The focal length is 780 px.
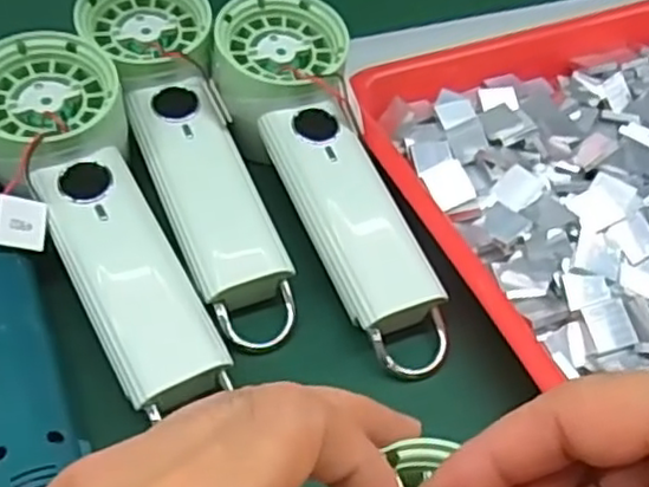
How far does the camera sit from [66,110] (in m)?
0.343

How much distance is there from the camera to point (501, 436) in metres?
0.201

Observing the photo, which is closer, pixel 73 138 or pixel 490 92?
pixel 73 138

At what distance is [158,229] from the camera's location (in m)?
0.332

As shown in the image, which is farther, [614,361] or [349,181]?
[349,181]

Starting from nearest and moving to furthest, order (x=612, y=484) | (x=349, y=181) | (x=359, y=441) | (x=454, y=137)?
(x=359, y=441), (x=612, y=484), (x=349, y=181), (x=454, y=137)

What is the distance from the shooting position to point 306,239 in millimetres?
343

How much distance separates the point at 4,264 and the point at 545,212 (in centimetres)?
23.4

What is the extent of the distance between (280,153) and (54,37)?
113 millimetres

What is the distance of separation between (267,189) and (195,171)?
1.34 inches

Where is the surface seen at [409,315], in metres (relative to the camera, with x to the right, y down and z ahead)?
(0.036, 0.030, 0.327)

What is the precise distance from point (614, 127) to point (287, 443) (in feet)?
0.994

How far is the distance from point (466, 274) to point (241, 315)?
0.314 feet

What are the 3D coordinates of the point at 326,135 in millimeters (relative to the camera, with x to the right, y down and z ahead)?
(1, -49, 353)

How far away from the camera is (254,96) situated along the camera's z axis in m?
0.361

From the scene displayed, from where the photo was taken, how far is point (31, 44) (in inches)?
13.78

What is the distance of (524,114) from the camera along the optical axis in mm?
402

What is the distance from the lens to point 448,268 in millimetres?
329

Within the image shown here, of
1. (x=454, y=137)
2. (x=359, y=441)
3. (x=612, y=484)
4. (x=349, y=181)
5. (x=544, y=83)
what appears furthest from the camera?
(x=544, y=83)

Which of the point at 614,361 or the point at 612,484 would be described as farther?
the point at 614,361

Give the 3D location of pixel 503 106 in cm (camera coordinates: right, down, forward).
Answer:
(9.3, -7.1, 40.5)

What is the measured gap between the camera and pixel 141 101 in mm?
362

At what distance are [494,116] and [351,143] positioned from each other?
0.092 metres
